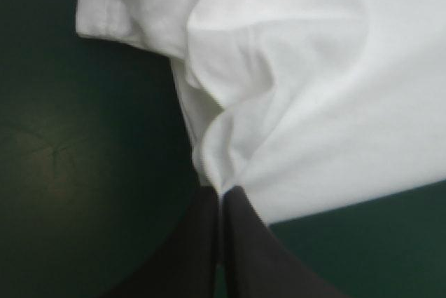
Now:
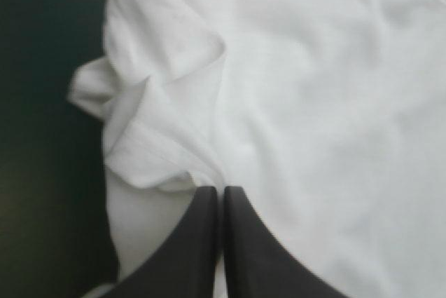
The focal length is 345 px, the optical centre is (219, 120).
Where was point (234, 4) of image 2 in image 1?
out of view
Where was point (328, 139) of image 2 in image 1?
out of view
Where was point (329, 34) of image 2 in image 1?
out of view
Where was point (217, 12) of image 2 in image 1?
out of view
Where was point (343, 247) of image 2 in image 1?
out of view
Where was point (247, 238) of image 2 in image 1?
on the gripper
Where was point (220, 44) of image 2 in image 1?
out of view
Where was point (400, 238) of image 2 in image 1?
out of view
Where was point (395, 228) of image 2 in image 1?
out of view
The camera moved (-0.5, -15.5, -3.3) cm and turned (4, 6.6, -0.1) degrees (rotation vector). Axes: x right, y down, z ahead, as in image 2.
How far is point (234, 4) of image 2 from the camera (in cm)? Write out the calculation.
In image 1: out of view, so can't triangulate
Estimated depth ≈ 18.3 cm
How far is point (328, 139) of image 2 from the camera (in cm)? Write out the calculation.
In image 1: out of view, so can't triangulate
Estimated depth ≈ 19.6 cm
